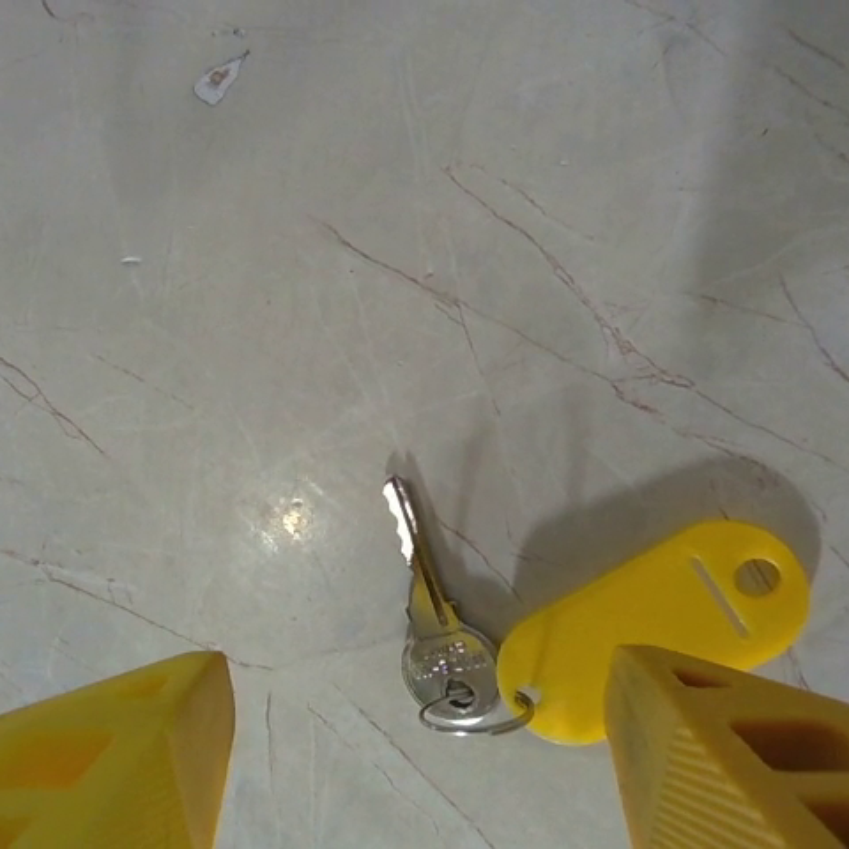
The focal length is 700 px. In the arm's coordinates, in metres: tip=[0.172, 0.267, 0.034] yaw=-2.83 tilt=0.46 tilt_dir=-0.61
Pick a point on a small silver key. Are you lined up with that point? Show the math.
Small silver key: pixel (446, 655)
Where the gripper would land: (457, 624)
Gap right in the image: about -0.003 m
Gap up in the image: about -0.005 m
Image right, in the arm's axes = (cos(yaw), sin(yaw)) = (cos(-2.83), sin(-2.83)) = (-0.952, -0.307)
Image up, in the arm's axes = (-sin(yaw), cos(yaw)) = (0.307, -0.952)
Move = gap right * image right + gap up * image up = -0.003 * (-0.952, -0.307) + (-0.005) * (0.307, -0.952) = (0.001, 0.006) m
Goal = tip + move = (0.172, 0.267) + (0.001, 0.006) = (0.173, 0.273) m
Length of the move = sqrt(0.001^2 + 0.006^2) = 0.006 m
Lined up (within 0.02 m)? 0.006 < 0.02, so yes
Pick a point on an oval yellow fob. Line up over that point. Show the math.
Oval yellow fob: pixel (722, 593)
Where the gripper would land: (457, 624)
Gap right in the image: about 0.039 m
Gap up in the image: about 0.011 m
Image right, in the arm's axes = (cos(yaw), sin(yaw)) = (cos(-2.83), sin(-2.83)) = (-0.952, -0.307)
Image up, in the arm's axes = (-sin(yaw), cos(yaw)) = (0.307, -0.952)
Move = gap right * image right + gap up * image up = 0.039 * (-0.952, -0.307) + 0.011 * (0.307, -0.952) = (-0.034, -0.022) m
Goal = tip + move = (0.172, 0.267) + (-0.034, -0.022) = (0.138, 0.245) m
Length of the move = sqrt((-0.034)^2 + (-0.022)^2) = 0.040 m
Already lined up (within 0.02 m)? 0.040 >= 0.02, so no
